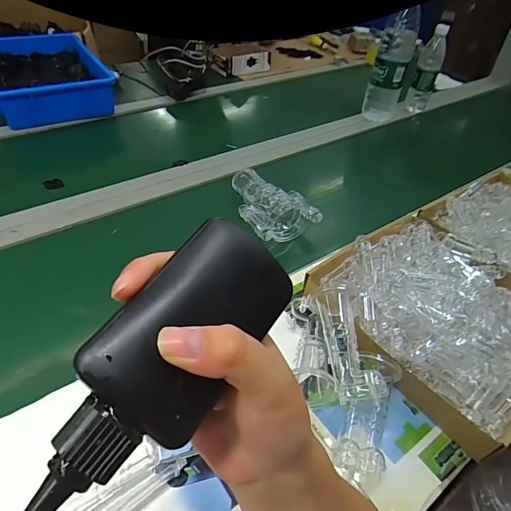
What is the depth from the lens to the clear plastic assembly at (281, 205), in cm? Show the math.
Edge pixels: (232, 176), (301, 234)
Actual size parallel to the image plane: about 17.2 cm
Apparent size = sqrt((301 - 232)^2 + (234 - 176)^2) = 90 px
Focal length: about 390 px
Distance = focal length * actual size / apparent size = 390 * 17.2 / 90 = 74.5 cm
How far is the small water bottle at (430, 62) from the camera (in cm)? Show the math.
Edge pixels: (443, 22), (412, 113)
Actual size parallel to the image plane: about 28.7 cm
Apparent size = sqrt((443 - 412)^2 + (113 - 22)^2) = 96 px
Distance = focal length * actual size / apparent size = 390 * 28.7 / 96 = 116.6 cm
